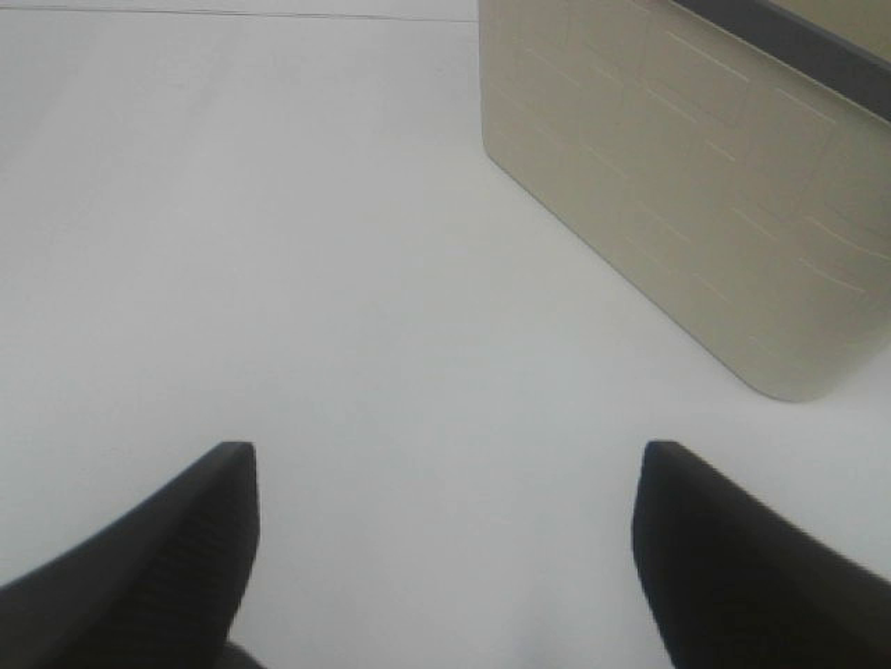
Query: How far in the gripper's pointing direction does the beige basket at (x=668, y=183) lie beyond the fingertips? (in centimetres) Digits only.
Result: 27.8
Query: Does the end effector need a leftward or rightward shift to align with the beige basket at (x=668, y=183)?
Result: right
